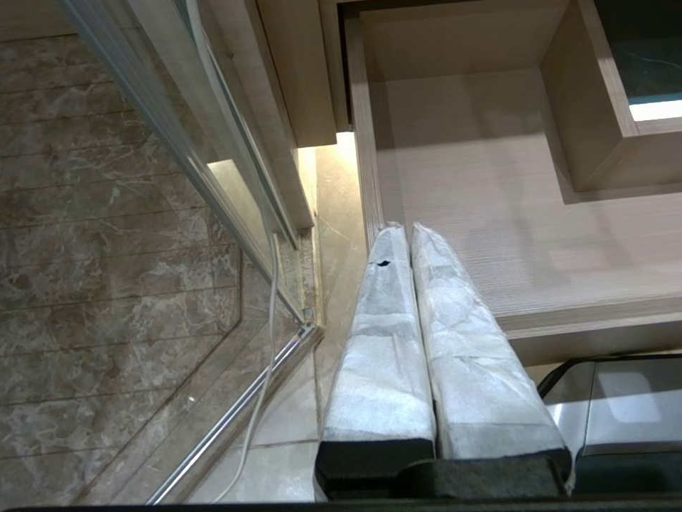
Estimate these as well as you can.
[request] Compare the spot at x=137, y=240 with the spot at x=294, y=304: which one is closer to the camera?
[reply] The spot at x=294, y=304.
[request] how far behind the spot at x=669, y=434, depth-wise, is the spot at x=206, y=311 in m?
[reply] 0.247m.
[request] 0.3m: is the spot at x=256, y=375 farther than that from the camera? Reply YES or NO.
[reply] YES.
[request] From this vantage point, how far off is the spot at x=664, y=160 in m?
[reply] 0.475m.
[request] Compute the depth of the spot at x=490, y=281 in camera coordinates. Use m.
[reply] 0.497m.
